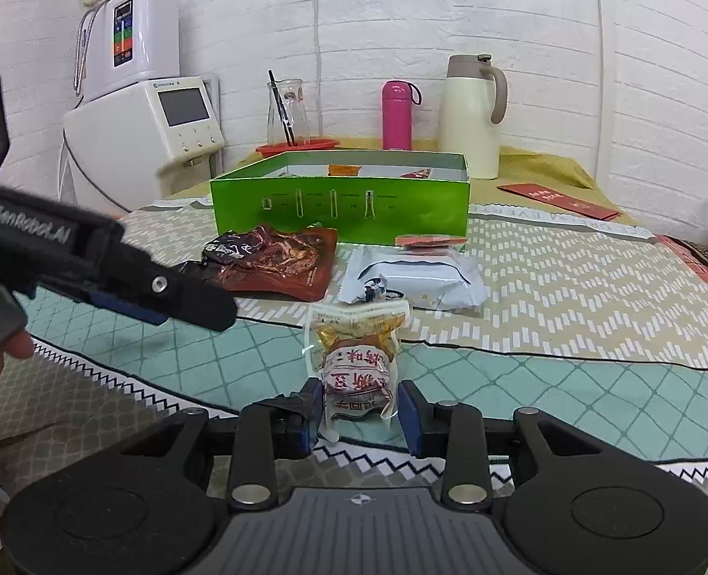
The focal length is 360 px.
Which object, pixel (53, 238) or pixel (123, 64), has more distance to the camera? Answer in a sentence.
Seen from the camera, of pixel (53, 238) and pixel (123, 64) the further one is pixel (123, 64).
Which is at a greater distance from the camera, pixel (252, 203) or the white packet at (413, 277)? Answer in a sentence.
Comparing how far pixel (252, 203) and the white packet at (413, 277) are from the camera, the farther is pixel (252, 203).
Where in the image can you see a cream jug?
(472, 116)
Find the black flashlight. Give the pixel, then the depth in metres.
This image doesn't seem to have a black flashlight in it.
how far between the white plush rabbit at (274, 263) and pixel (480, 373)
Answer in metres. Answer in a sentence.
There isn't a white plush rabbit in this view.
How far is the white appliance at (153, 139) from where the picture was taken, in metres? Answer in a sentence.
Along the camera's viewing axis, the white appliance at (153, 139) is 0.711 m out.
